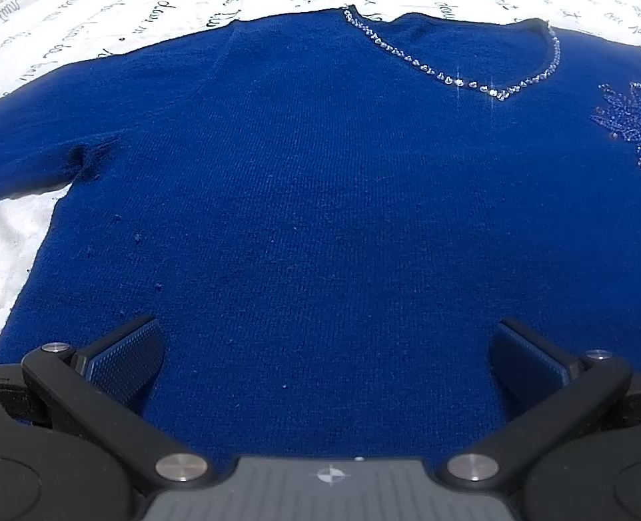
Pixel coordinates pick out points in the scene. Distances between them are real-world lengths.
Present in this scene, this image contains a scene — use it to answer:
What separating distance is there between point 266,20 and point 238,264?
25.5 centimetres

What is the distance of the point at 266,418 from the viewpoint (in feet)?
0.430

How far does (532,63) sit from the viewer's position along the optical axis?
1.003ft

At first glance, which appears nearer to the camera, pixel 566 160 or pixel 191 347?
pixel 191 347

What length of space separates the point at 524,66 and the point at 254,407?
0.289 meters

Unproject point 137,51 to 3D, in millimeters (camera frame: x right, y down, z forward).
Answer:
(-132, -146, 313)

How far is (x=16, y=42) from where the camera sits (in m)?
0.356

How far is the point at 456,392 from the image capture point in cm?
13.5

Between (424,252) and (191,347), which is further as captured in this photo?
(424,252)

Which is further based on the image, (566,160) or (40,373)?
(566,160)

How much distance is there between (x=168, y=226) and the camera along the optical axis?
18.2cm

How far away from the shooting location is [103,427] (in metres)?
0.070

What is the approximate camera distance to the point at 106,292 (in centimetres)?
16.0

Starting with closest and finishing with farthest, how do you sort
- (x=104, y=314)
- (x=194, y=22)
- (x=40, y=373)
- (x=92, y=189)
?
(x=40, y=373) < (x=104, y=314) < (x=92, y=189) < (x=194, y=22)

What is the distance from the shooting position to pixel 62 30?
1.235 ft

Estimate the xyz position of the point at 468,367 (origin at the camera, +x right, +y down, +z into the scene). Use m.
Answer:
(0.044, 0.033, 0.141)

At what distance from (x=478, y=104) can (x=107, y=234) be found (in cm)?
20.5

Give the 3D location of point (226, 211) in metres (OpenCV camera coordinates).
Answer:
(-0.036, -0.019, 0.189)

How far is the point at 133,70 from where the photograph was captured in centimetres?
29.1

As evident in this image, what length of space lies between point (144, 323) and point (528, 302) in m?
0.122

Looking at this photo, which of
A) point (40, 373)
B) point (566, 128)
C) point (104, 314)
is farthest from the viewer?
point (566, 128)

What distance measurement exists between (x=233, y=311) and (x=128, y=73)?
212 mm

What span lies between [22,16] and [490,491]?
56.4 centimetres
